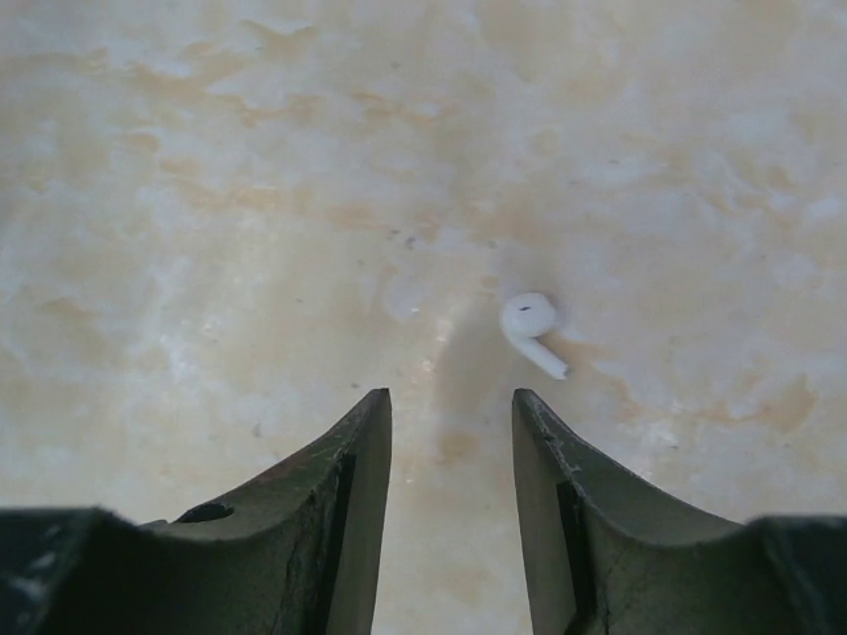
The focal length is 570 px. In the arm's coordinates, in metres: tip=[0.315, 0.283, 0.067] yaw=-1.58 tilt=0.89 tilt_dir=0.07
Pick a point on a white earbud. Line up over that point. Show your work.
White earbud: at (527, 318)
Spot straight below the gripper: (469, 382)
Error right in the image: about 0.021 m
Error up in the image: about 0.023 m
Image right, in the arm's axes = (cos(yaw), sin(yaw)) = (cos(-1.58), sin(-1.58)) = (-0.009, -1.000)
Image up, in the arm's axes = (-sin(yaw), cos(yaw)) = (1.000, -0.009)
Move = error right * image right + error up * image up = 0.021 * (-0.009, -1.000) + 0.023 * (1.000, -0.009) = (0.023, -0.021) m
Goal = tip + move = (0.315, 0.283) + (0.023, -0.021) = (0.338, 0.262) m
Length of the move = sqrt(0.023^2 + (-0.021)^2) = 0.031 m
Lined up already (within 0.02 m)? 0.031 >= 0.02, so no
